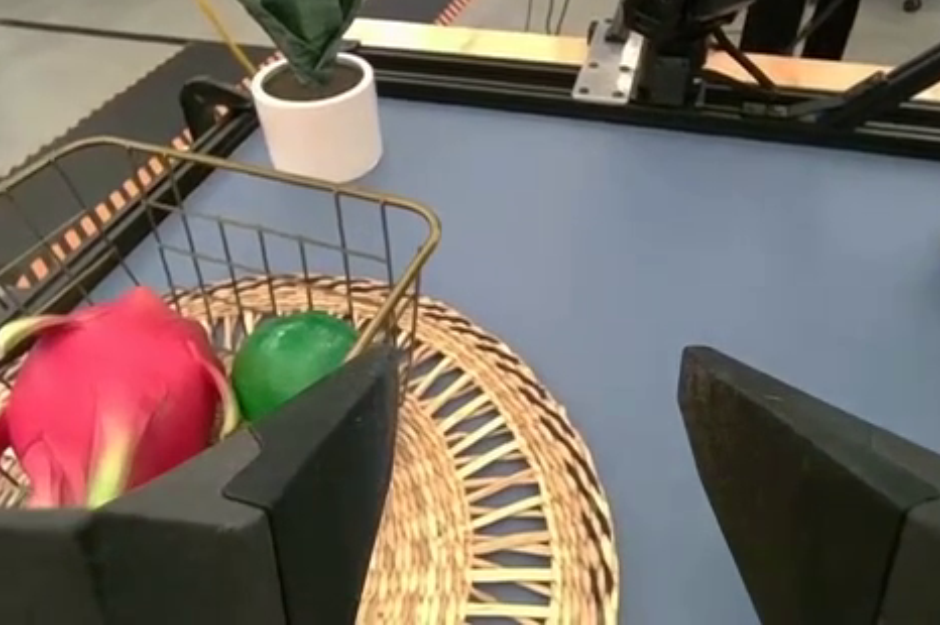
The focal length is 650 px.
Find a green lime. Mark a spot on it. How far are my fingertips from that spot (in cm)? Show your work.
Where the fingertips would meet: pixel (539, 382), depth ≈ 11.0 cm
Green lime: pixel (289, 361), depth ≈ 29.6 cm
Forward = object depth − fingertip depth = 29.6 − 11.0 = 18.6 cm
Right of the fingertips ≈ -9.6 cm
Down from the fingertips ≈ 2.3 cm
Distance = √(forward² + right² + down²) = √(18.6² + (-9.6)² + 2.3²) = 21.1 cm
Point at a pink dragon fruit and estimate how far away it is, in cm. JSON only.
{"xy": [101, 394], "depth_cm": 26.4}
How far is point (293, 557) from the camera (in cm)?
6.4
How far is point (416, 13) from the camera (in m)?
2.98
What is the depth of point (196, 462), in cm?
6.8
